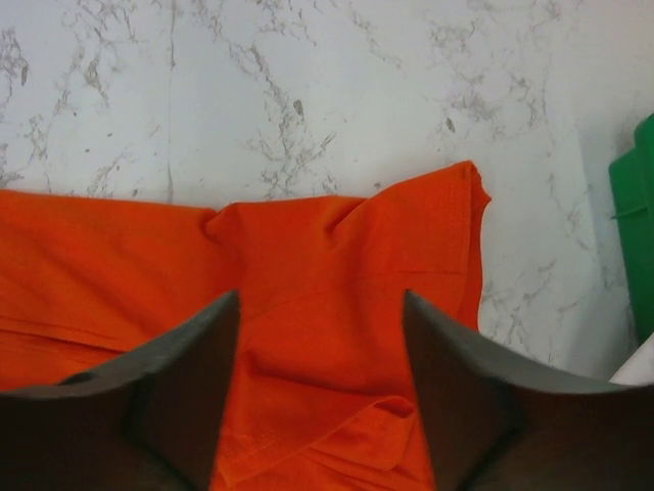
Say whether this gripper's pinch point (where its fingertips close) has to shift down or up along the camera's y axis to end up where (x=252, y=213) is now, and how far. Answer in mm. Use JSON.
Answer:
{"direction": "up", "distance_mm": 46}

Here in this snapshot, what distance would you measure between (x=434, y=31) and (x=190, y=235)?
0.273 meters

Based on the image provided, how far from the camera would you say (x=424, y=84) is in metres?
0.340

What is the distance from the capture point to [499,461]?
2.71 inches

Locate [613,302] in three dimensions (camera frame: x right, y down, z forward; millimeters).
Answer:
(221, 43, 302)

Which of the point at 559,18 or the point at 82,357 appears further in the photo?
the point at 559,18

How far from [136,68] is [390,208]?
0.260 m

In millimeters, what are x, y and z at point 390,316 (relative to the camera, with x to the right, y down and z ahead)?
(46, 49, 280)

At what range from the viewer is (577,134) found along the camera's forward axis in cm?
32.7

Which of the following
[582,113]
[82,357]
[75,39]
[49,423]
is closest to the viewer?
[49,423]

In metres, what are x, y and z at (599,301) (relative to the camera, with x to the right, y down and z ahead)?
(0.210, 0.042, 0.303)

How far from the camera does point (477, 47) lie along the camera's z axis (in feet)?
1.130

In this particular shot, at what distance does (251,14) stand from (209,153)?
137mm

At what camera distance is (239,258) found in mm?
301

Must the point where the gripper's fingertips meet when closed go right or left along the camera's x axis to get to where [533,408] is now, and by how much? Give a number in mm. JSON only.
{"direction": "right", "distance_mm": 32}

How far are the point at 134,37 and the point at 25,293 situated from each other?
0.785ft

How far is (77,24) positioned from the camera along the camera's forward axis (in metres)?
0.363

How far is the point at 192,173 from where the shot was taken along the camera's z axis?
1.091 ft

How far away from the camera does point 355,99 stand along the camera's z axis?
0.339 metres

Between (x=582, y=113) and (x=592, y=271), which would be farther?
(x=582, y=113)

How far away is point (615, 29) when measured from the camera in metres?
0.343

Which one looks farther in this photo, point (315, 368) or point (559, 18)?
point (559, 18)

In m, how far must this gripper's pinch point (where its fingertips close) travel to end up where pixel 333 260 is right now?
0.126

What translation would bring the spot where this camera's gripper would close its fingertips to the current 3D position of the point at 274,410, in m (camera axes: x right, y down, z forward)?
(-0.031, 0.086, 0.109)

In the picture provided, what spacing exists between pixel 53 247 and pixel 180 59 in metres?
0.191

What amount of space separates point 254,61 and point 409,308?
292 millimetres

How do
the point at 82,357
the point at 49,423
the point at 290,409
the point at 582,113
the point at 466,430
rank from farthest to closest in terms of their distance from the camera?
the point at 582,113 > the point at 82,357 > the point at 290,409 > the point at 466,430 > the point at 49,423
